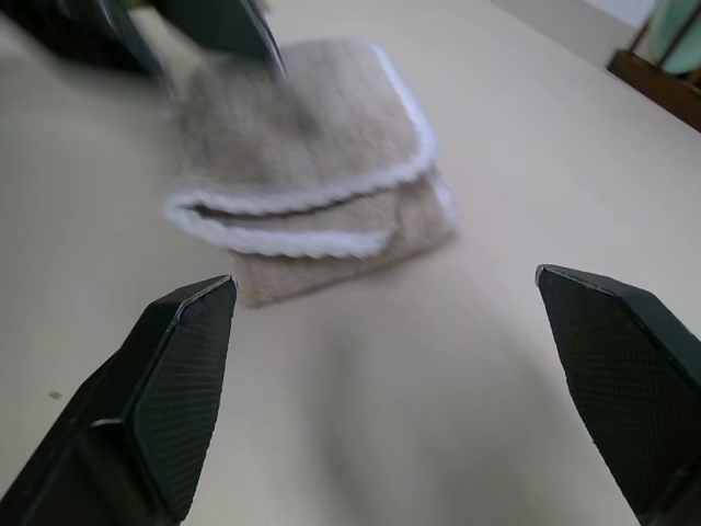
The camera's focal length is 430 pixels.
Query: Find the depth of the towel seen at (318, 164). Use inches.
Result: 7.7 in
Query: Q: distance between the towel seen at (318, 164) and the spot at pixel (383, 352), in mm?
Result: 87 mm
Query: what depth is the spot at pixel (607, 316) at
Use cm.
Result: 7.6 cm
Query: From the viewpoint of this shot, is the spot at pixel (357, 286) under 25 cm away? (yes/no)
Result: yes
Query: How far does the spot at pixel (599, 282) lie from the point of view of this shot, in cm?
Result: 8.3 cm
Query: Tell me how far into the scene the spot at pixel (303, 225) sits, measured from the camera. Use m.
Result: 0.185 m
